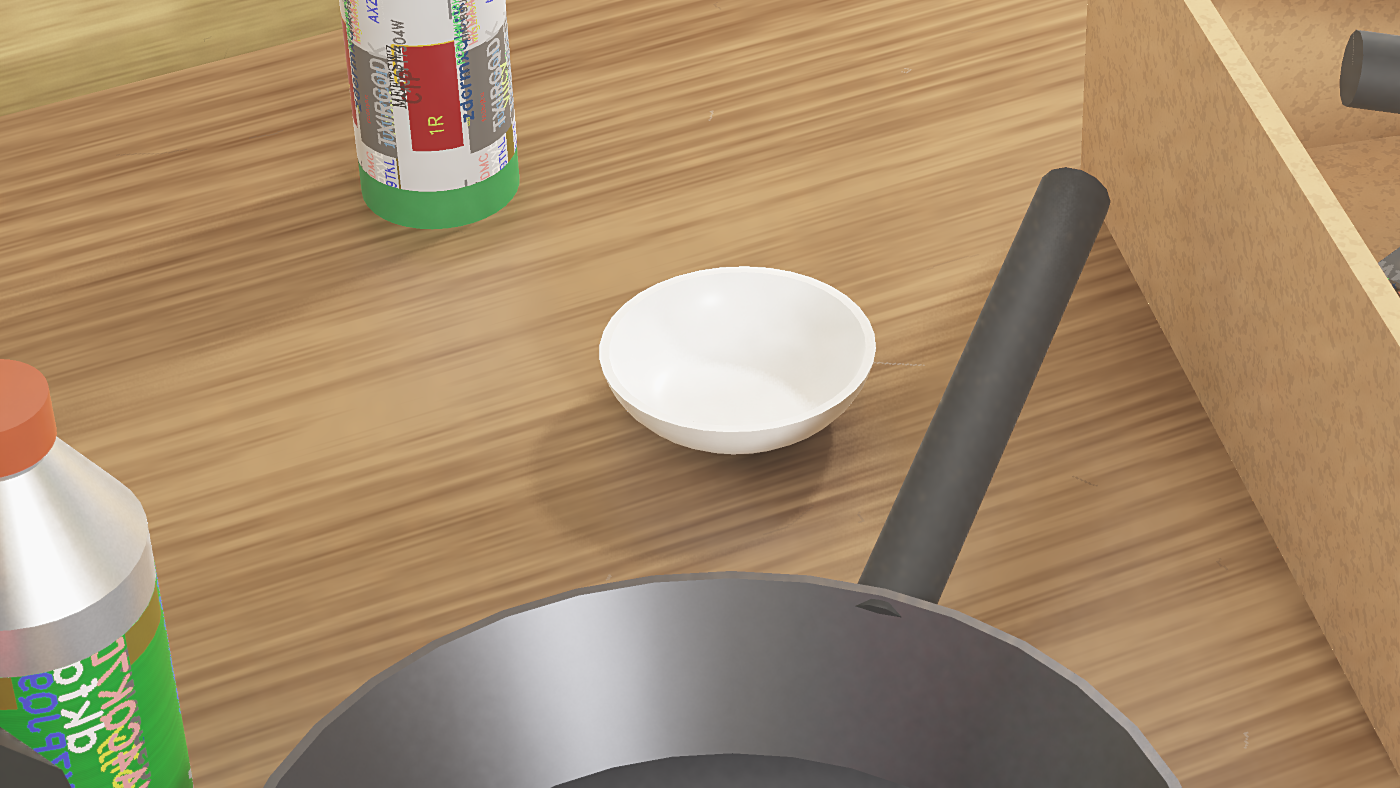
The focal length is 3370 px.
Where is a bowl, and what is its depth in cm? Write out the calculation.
Pixel: (737, 358)
Edge pixels: (600, 360), (873, 360)
Apparent size = 873 - 600 = 273 px
Real size: about 8.2 cm
Distance = focal length * real size / apparent size = 3370 * 8.2 / 273 = 101.2 cm
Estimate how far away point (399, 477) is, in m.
1.007
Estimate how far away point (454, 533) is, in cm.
98.5
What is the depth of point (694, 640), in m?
0.898
